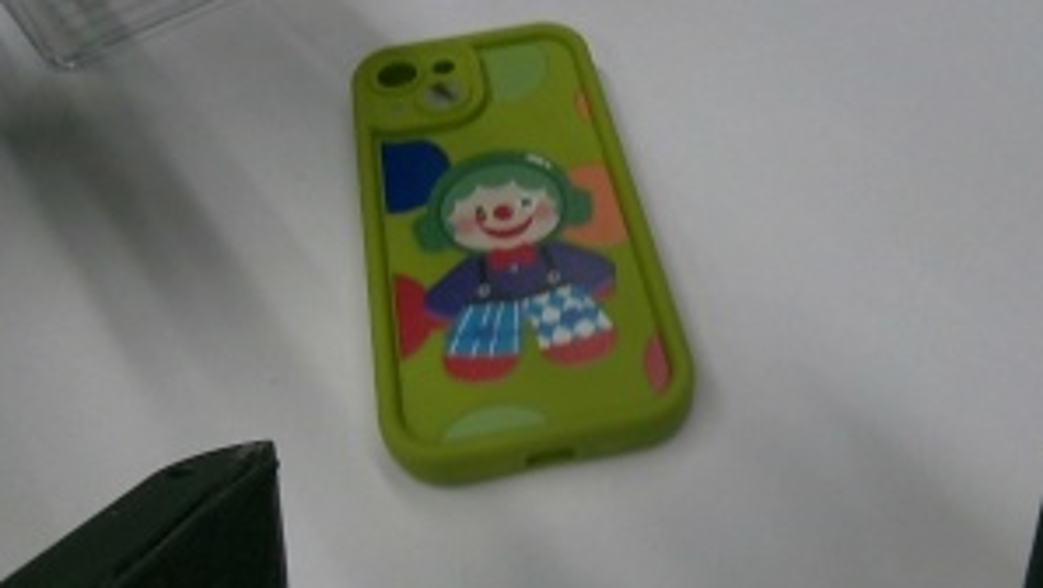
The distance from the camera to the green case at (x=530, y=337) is 19 centimetres.
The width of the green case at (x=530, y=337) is 7 centimetres.
